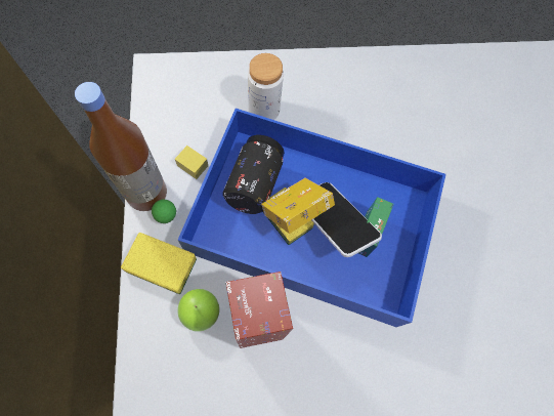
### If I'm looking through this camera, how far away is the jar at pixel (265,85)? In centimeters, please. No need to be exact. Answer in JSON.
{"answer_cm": 74}

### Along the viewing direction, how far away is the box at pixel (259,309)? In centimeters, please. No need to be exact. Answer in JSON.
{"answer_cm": 53}

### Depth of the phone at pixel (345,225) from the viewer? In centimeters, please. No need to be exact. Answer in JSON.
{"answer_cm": 71}

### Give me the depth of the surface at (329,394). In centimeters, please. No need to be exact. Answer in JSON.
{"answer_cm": 68}

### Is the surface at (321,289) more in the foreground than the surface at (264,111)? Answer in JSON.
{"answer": true}

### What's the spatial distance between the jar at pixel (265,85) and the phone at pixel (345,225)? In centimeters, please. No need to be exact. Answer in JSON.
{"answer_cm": 27}

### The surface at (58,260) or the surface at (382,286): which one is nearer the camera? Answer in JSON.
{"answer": "surface at (382,286)"}

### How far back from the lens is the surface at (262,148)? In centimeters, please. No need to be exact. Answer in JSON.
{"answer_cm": 73}

